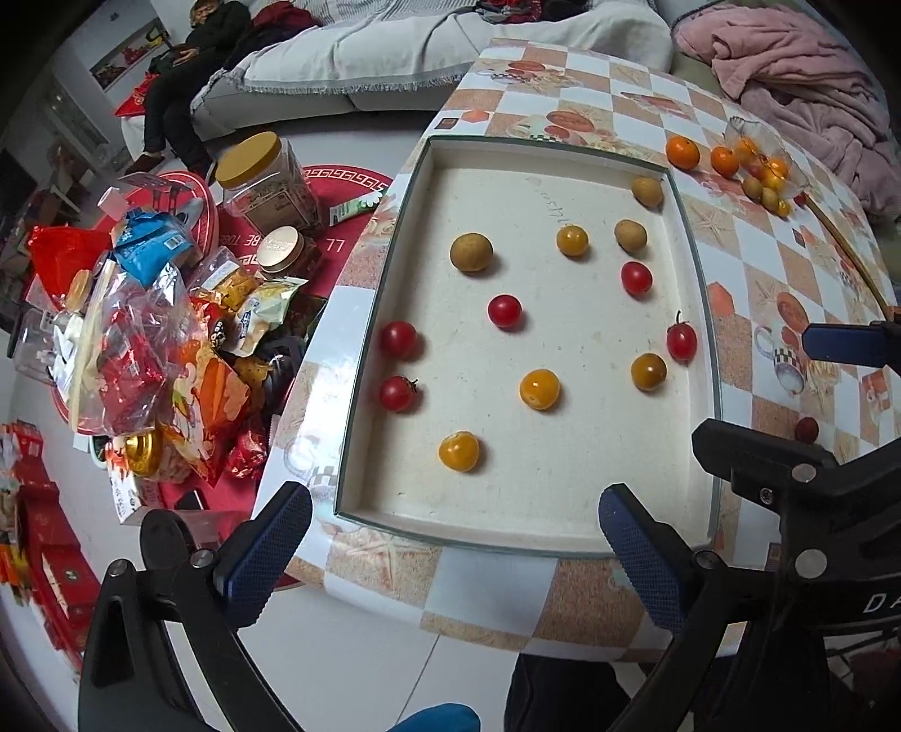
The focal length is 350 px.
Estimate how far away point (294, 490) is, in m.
0.096
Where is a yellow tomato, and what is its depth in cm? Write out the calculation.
Location: (539, 387)
Edge pixels: (526, 403), (554, 374)
Span in the image = sqrt((554 - 526)^2 + (403 - 374)^2) = 40 px
Real span ≈ 2.3 cm
Distance = focal length * real span / span in the image = 350 * 2.3 / 40 = 20.1 cm
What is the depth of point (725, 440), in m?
0.078
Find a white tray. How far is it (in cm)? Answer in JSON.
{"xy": [539, 478], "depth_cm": 18.9}
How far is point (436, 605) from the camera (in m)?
0.173
